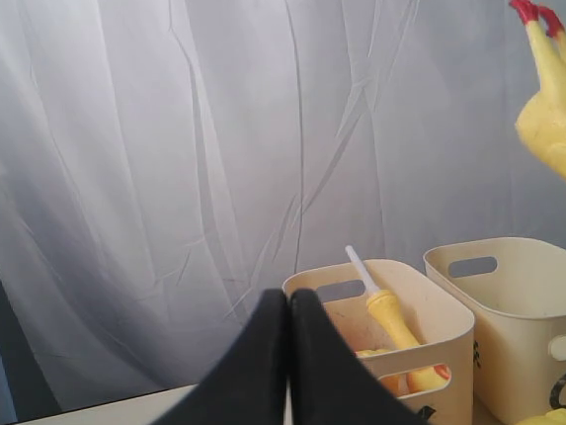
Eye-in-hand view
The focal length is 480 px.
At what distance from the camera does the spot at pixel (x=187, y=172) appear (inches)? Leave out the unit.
32.1

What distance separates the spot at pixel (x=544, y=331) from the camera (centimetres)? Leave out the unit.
50.0

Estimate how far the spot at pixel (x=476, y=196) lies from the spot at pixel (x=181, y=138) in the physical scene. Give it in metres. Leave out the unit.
0.537

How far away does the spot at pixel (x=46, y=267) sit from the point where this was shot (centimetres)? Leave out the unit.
89.9

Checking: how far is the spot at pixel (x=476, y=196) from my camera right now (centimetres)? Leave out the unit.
89.1

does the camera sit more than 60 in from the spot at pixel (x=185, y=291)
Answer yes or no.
No

